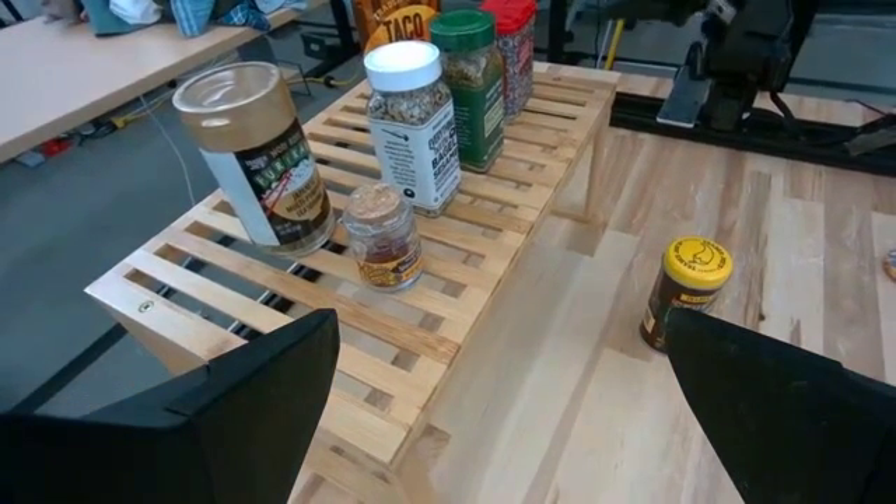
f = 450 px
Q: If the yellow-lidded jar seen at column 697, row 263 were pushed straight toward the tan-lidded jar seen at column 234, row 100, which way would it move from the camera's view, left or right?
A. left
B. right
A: A
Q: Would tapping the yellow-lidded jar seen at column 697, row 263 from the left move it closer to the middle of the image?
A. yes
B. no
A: B
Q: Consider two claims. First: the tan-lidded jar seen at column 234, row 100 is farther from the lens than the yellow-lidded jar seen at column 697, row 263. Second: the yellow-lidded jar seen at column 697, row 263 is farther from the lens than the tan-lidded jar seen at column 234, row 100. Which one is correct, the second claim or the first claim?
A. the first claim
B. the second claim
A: B
